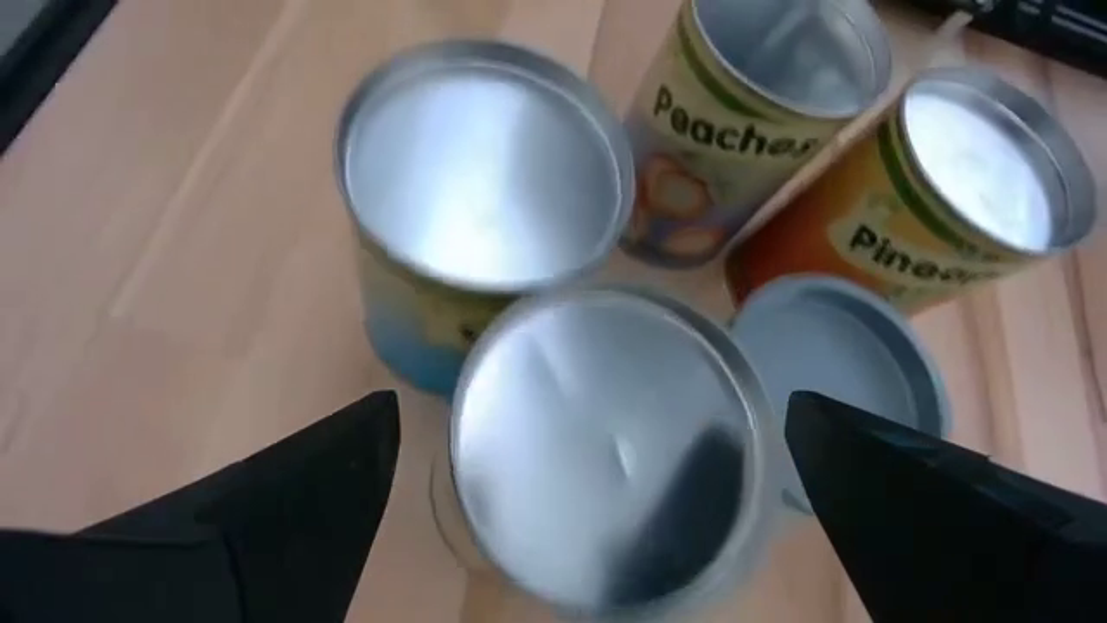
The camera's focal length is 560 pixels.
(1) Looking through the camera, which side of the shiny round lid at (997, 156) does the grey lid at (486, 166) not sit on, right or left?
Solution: right
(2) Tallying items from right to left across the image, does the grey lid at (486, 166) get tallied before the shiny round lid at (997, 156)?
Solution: no
